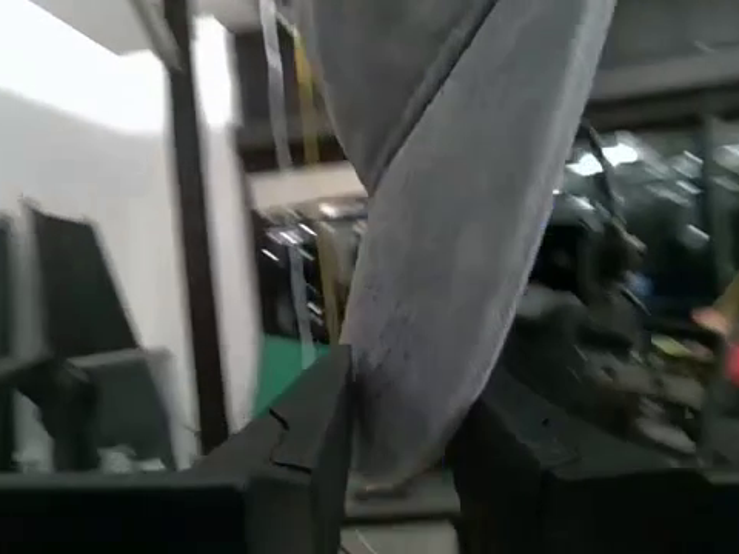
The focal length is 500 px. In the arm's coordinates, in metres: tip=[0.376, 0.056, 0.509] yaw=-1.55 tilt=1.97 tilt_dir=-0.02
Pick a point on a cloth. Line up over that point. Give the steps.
Cloth: pixel (413, 339)
Spot straight below the gripper: (401, 361)
Gap right in the picture ≈ 0.002 m
Gap up in the picture ≈ -0.013 m (as if seen from straight overhead; perspective puts the point's pixel above the landing spot)
Picture right, in the arm's axes = (cos(yaw), sin(yaw)) = (cos(-1.55), sin(-1.55)) = (0.021, -1.000)
Picture up, in the arm's axes = (-sin(yaw), cos(yaw)) = (1.000, 0.021)
Move = gap right × picture right + gap up × picture up = 0.002 × (0.021, -1.000) + (-0.013) × (1.000, 0.021) = (-0.013, -0.002) m
Goal = tip + move = (0.376, 0.056) + (-0.013, -0.002) = (0.363, 0.054) m
Distance to move = √((-0.013)² + (-0.002)²) = 0.013 m
Already lined up (within 0.02 m)? 0.013 < 0.02, so yes
